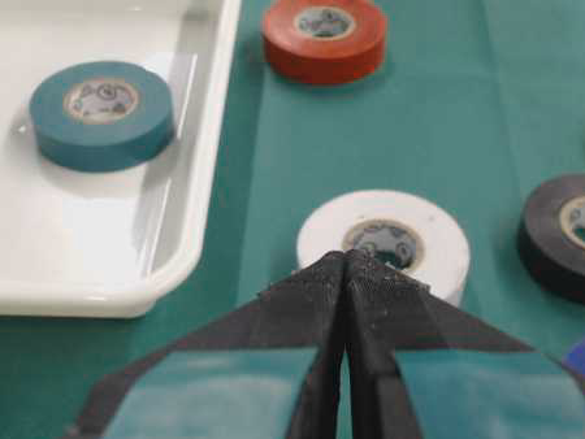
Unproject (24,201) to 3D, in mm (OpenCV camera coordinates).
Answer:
(-134, -9, 418)

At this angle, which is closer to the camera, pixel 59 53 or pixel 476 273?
pixel 476 273

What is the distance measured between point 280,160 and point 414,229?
9.8cm

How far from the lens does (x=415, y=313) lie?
11.3 centimetres

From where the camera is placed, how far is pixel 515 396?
82 mm

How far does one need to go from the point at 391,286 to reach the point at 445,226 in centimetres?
25.7

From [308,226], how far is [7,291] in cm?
13.4

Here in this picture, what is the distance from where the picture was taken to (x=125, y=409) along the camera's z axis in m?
0.08

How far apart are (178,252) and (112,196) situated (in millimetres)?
102

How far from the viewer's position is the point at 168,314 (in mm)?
365

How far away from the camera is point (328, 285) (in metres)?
0.13

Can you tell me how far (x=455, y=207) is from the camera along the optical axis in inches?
16.50

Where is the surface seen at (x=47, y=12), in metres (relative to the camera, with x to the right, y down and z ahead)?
(-0.161, -0.137, 0.554)

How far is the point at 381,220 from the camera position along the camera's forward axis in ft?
1.27

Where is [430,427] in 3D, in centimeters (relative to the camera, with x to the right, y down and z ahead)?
(1.4, 2.0, 8.0)

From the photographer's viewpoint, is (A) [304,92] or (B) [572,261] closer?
(B) [572,261]

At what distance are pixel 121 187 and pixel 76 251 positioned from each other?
48 millimetres

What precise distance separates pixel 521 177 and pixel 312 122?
0.394 ft

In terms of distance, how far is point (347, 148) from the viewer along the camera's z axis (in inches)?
17.87

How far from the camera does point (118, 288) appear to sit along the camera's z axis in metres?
0.32

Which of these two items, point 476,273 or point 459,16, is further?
point 459,16
